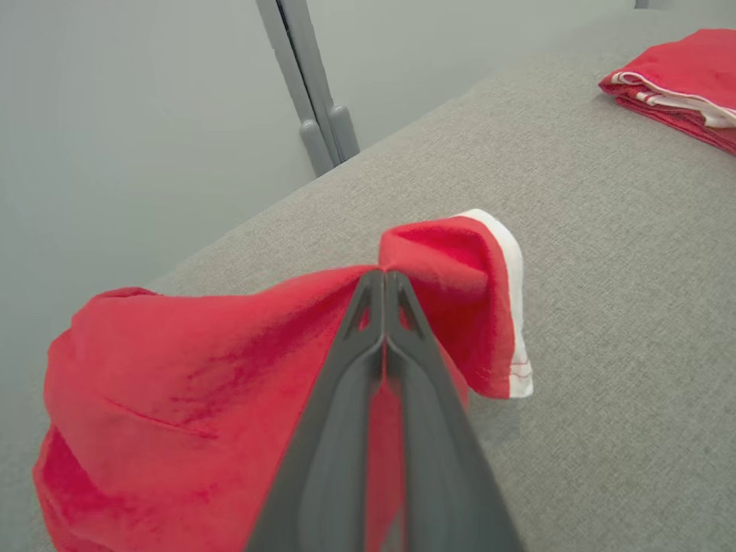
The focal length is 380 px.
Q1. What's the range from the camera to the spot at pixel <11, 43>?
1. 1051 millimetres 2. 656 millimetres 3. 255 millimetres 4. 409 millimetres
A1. 4

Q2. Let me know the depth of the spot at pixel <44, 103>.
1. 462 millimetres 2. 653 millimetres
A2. 1

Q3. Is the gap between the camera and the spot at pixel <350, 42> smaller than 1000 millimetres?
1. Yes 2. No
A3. 1

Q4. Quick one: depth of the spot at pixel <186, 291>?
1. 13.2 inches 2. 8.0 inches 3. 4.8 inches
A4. 1

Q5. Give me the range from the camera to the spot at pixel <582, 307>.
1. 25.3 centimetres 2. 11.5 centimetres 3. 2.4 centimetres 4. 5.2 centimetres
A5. 1

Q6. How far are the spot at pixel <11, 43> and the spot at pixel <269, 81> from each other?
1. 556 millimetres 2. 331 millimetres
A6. 2

